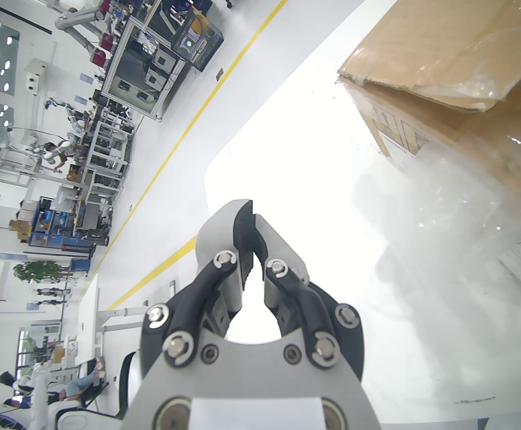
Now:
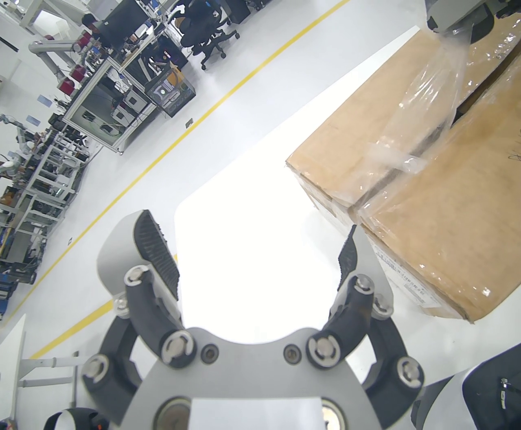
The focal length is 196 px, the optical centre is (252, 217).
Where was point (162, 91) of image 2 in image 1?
[188, 43]
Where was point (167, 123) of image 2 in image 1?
[197, 79]
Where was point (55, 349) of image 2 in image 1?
[129, 299]
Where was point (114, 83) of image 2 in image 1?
[142, 45]
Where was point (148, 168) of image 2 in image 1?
[185, 131]
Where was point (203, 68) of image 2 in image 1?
[229, 6]
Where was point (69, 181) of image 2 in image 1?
[121, 154]
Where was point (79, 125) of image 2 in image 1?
[118, 97]
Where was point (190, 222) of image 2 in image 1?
[221, 183]
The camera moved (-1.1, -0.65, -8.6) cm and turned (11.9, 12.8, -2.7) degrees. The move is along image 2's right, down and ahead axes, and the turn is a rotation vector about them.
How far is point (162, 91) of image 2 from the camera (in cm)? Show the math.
Match in image 1: (188, 43)
Lens distortion: too large to triangulate
Depth by eye ≈ 245.2 cm
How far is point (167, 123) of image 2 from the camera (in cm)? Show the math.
Match in image 1: (197, 79)
Lens distortion: small
Corrected for the turn = (197, 79) rotated by (-11.9, -12.8, 2.7) degrees = (161, 121)
Disparity in x = 161 − 167 = -6 px, too small to triangulate
Depth by eye ≈ 275.9 cm
